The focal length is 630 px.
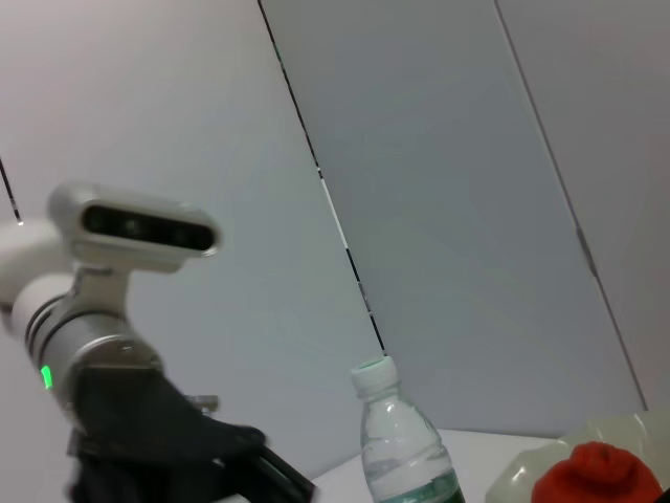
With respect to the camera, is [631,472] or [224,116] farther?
[224,116]

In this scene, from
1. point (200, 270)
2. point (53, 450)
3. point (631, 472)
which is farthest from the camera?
point (200, 270)

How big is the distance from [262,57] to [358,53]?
207mm

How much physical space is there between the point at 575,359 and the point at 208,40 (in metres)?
0.646

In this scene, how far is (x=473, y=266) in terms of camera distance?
725 millimetres

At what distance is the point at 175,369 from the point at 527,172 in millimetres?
496

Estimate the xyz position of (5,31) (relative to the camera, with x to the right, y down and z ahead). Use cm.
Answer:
(-42.0, -27.6, 79.8)

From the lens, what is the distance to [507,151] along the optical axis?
635 mm

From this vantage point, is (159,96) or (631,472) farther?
(159,96)

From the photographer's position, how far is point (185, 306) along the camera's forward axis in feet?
2.744

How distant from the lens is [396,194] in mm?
806

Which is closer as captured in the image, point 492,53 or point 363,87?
point 492,53

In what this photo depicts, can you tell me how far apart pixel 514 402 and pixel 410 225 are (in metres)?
0.244

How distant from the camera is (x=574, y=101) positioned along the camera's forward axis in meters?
0.557

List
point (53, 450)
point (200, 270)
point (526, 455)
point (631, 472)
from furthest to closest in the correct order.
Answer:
point (200, 270)
point (53, 450)
point (526, 455)
point (631, 472)

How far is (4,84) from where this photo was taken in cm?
78.9

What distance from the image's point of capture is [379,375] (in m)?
0.430

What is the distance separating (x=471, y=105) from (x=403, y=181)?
15.5 centimetres

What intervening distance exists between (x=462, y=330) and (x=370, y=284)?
0.188 m

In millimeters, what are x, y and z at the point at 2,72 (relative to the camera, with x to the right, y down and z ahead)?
(-419, -222, 790)

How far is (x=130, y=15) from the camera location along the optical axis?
0.866m

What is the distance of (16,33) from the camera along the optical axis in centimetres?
80.3

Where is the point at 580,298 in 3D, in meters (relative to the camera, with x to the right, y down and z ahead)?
(0.229, 0.044, 0.614)
